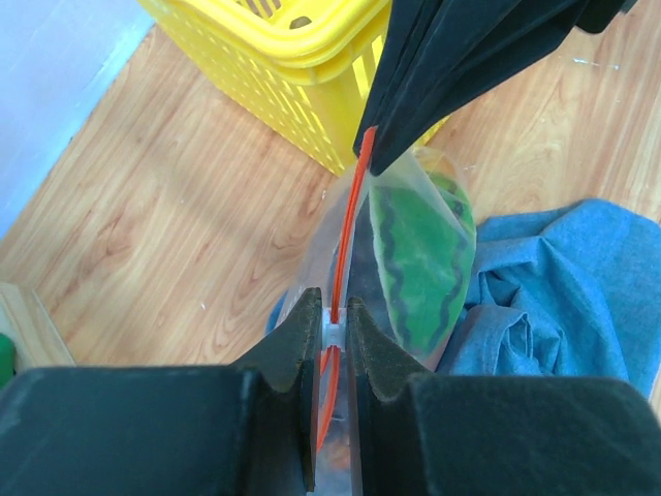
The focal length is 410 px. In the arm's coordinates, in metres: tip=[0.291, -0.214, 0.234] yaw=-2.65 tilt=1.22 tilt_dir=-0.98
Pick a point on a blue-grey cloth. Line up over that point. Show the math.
Blue-grey cloth: pixel (563, 302)
Where the gripper would land: (334, 301)
Gap right in the picture ≈ 0.126 m
Gap up in the picture ≈ 0.034 m
Picture right, in the arm's axes = (cos(yaw), sin(yaw)) = (cos(-2.65), sin(-2.65)) = (-0.882, -0.472)
Picture up, in the arm's axes = (-sin(yaw), cos(yaw)) = (0.472, -0.882)
Move = gap right · picture right + gap up · picture up = 0.126 · (-0.882, -0.472) + 0.034 · (0.472, -0.882) = (-0.095, -0.089) m
Target = tip + move = (0.291, -0.214) + (-0.095, -0.089) = (0.196, -0.303) m
Length of the move = √((-0.095)² + (-0.089)²) = 0.130 m
Lined up before the move (within 0.02 m)? 0.130 ≥ 0.02, so no
